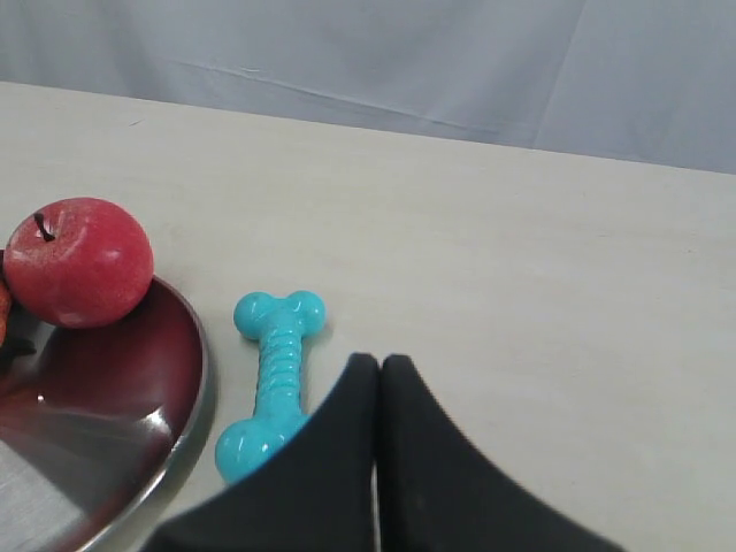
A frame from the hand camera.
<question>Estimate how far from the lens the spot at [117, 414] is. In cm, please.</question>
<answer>31.7</answer>
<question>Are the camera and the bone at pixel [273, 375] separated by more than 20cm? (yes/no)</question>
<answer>Yes</answer>
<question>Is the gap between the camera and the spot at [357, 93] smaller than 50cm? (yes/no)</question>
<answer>No</answer>
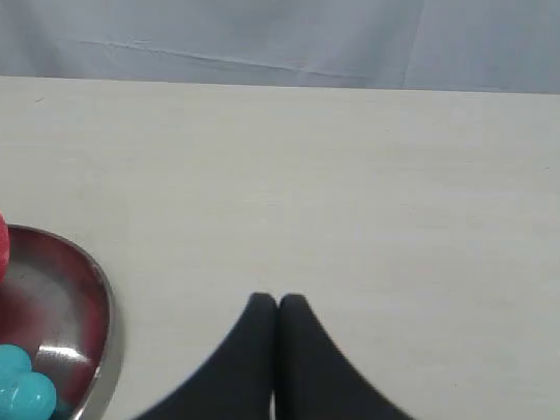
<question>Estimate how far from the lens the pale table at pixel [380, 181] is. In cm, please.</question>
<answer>48.7</answer>
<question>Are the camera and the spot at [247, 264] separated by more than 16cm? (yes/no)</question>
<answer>Yes</answer>
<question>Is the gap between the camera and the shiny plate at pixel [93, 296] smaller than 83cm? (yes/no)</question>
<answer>Yes</answer>
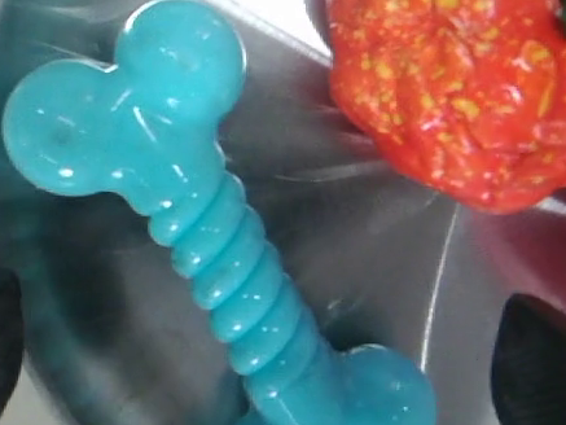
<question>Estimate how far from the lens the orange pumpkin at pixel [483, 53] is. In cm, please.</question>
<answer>12.4</answer>
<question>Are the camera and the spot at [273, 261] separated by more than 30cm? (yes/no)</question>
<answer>No</answer>
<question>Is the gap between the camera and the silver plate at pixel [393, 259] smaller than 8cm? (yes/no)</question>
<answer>No</answer>
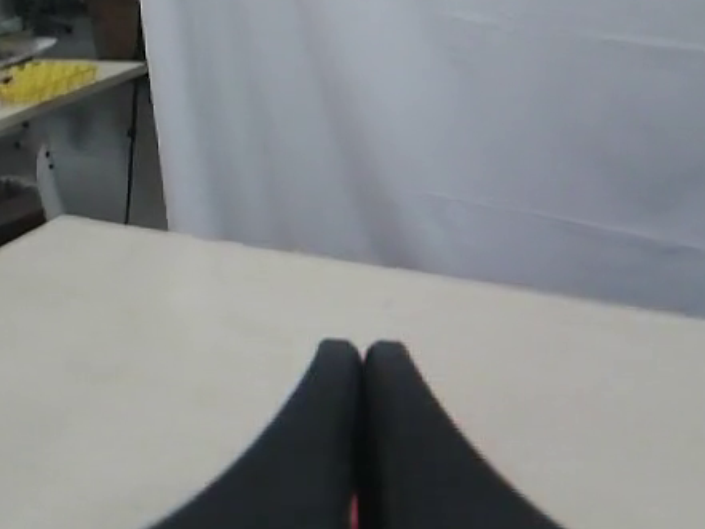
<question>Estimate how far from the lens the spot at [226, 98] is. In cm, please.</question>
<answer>126.3</answer>
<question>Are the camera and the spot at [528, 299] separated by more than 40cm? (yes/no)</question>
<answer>Yes</answer>
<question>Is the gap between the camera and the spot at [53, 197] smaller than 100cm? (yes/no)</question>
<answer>No</answer>
